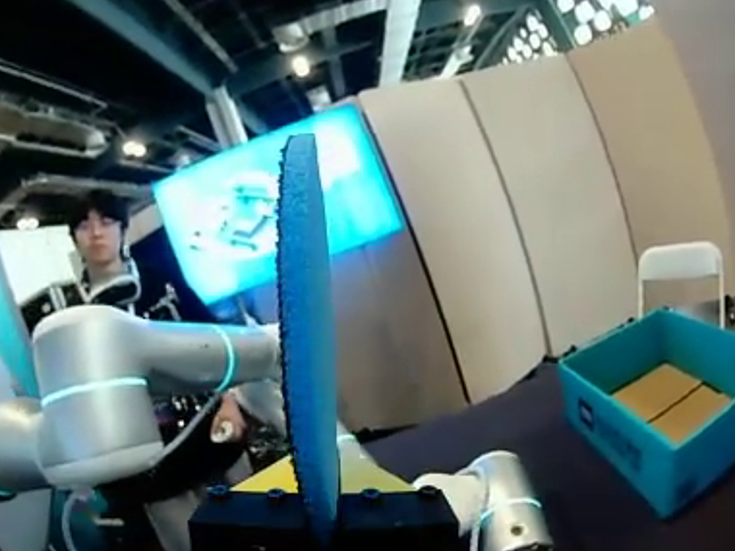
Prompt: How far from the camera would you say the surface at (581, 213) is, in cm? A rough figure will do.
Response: approx. 220 centimetres

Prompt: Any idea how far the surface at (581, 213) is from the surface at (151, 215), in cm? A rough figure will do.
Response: approx. 256 centimetres

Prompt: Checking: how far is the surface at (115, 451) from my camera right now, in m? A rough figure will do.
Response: approx. 0.30 metres

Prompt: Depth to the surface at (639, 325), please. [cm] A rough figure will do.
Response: approx. 74 centimetres

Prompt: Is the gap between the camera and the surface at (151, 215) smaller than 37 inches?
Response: no

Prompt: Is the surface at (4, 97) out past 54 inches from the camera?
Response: yes

